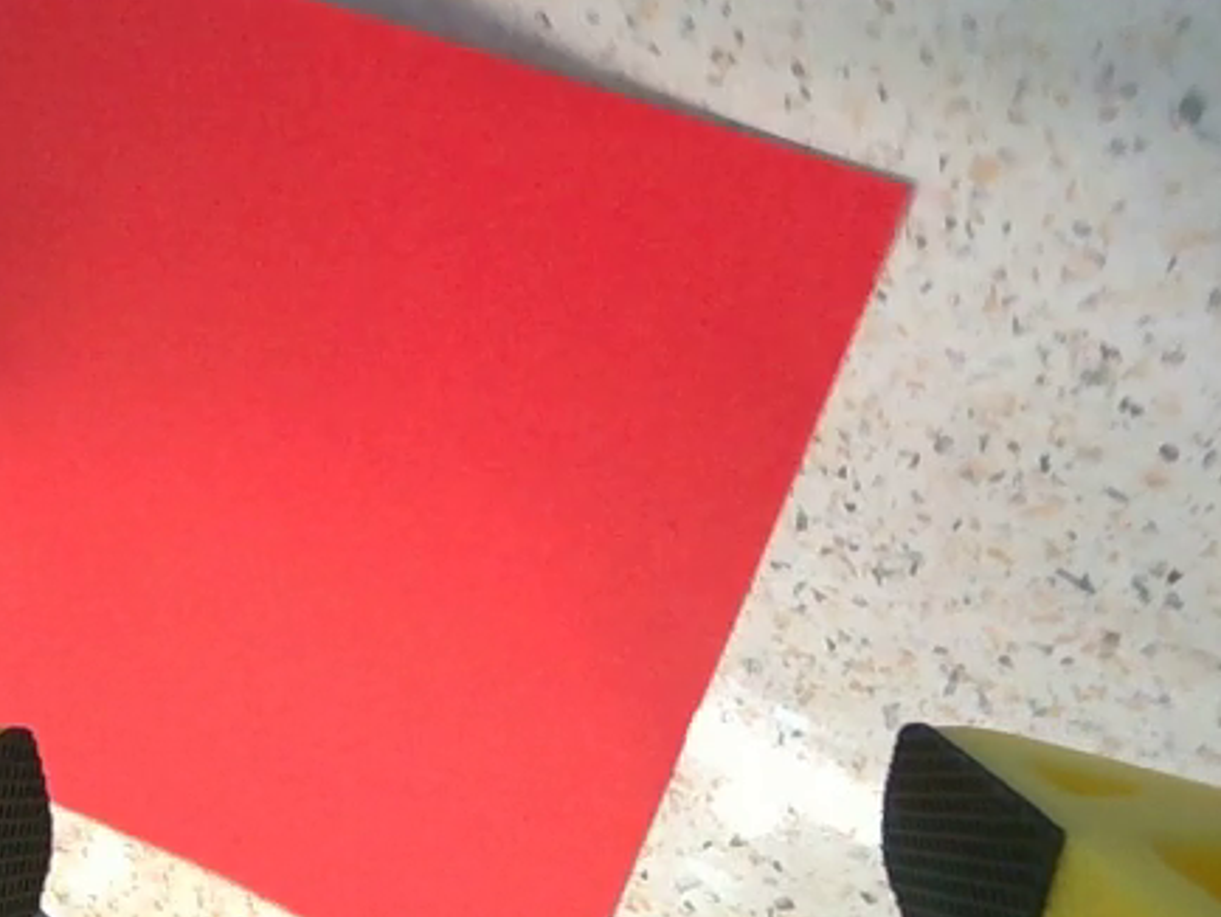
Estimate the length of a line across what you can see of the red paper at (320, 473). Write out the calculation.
True size ≈ 18.1 cm
Opposite edges: (192, 859), (462, 47)
Size in pixels = √((462 - 192)² + (859 - 47)²) = 856 px
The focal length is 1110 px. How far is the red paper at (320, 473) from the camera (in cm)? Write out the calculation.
Distance from the camera = focal length · true size / size in pixels = 1110 · 18.1 / 856 = 23.5 cm
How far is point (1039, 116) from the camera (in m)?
0.161
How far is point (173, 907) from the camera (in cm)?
31.1
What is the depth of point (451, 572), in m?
0.219
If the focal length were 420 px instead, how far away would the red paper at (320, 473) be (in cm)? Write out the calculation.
Distance from the camera = focal length · true size / size in pixels = 420 · 18.1 / 856 = 8.9 cm
